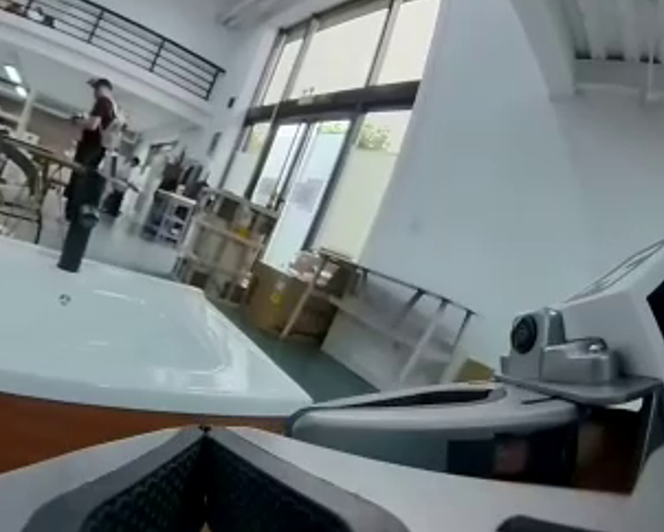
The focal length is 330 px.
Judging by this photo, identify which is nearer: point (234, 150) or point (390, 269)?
point (390, 269)

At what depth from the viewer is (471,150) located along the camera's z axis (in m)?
2.591

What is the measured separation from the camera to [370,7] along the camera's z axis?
412.9 cm

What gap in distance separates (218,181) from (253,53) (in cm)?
241.5

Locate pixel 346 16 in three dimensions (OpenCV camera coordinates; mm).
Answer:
(464, -3615, 4416)

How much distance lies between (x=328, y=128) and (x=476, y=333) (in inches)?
116.40

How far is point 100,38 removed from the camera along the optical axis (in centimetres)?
403.1

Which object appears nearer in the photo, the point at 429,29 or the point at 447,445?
the point at 447,445

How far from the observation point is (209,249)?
2.505m

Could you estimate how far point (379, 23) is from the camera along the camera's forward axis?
156.54 inches

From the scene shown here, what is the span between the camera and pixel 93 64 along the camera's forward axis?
13.026ft

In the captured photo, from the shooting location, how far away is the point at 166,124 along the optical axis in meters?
5.654

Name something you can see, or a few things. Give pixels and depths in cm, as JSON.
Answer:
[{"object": "sink", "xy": [9, 313], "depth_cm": 23.9}]

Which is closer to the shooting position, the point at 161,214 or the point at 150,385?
the point at 150,385

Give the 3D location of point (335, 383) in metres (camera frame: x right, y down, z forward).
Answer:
(0.046, 0.733, 2.096)

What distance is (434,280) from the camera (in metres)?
2.554

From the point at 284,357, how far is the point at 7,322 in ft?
6.513

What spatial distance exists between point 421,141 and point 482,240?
101.7 cm
